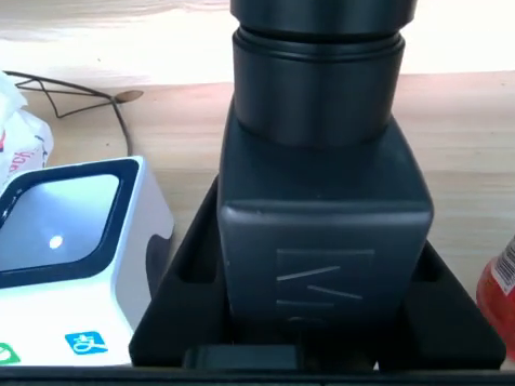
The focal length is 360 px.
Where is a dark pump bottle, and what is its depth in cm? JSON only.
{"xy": [327, 208], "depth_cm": 5.7}
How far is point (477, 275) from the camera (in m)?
0.22
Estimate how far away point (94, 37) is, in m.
0.52
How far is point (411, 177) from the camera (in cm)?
6.1
